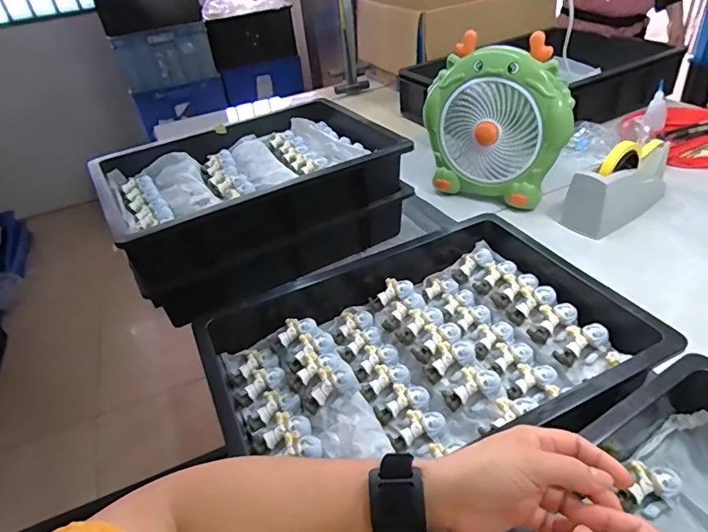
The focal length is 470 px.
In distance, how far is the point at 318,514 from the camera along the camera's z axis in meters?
0.31

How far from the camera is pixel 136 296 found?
1890mm

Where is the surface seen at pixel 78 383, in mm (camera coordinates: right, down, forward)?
(-1124, 478, 1917)

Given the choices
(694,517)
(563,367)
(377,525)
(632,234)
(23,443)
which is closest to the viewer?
(377,525)

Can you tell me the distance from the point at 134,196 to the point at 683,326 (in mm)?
931

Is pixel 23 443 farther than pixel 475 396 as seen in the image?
Yes

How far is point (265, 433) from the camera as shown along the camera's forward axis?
0.52 m

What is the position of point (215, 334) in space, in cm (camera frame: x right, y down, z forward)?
(-18.0, 8.9, 61.2)

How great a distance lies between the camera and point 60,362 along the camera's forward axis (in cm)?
190.3

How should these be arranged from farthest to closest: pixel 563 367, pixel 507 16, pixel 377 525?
pixel 507 16 → pixel 563 367 → pixel 377 525

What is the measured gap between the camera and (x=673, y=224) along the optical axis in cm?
77.4

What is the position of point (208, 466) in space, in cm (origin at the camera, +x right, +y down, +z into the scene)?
(-11.2, 15.5, 36.3)

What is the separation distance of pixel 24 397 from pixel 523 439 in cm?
219.4

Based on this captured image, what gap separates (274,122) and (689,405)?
0.88 metres

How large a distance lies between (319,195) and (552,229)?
15.92 inches

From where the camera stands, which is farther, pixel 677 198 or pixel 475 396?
pixel 677 198

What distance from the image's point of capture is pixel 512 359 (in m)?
0.55

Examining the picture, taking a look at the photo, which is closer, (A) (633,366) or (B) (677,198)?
(A) (633,366)

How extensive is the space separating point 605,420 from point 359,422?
0.761 ft

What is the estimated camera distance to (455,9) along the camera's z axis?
4.630ft

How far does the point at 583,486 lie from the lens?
12.01 inches

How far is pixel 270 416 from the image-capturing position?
0.55 meters

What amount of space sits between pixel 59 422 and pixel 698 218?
223.8 cm
